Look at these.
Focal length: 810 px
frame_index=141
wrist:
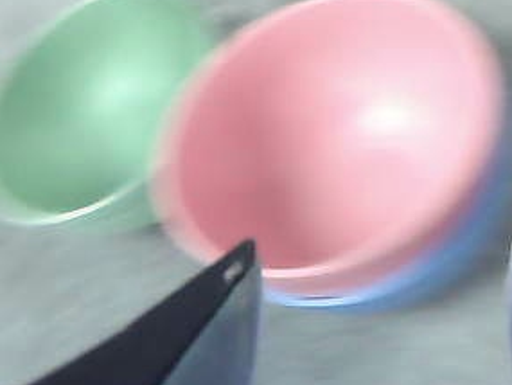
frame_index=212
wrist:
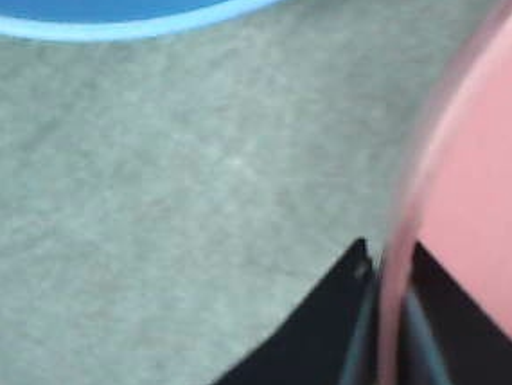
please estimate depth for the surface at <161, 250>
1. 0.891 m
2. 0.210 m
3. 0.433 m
2
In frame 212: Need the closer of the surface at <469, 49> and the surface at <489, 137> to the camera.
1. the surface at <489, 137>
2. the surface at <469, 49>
2
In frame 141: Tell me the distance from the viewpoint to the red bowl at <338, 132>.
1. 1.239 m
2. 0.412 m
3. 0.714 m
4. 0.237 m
2
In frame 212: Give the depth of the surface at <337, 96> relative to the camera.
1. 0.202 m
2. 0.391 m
1
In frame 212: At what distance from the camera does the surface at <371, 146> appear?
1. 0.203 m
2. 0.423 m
1
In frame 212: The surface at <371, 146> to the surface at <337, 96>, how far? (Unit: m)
0.015 m
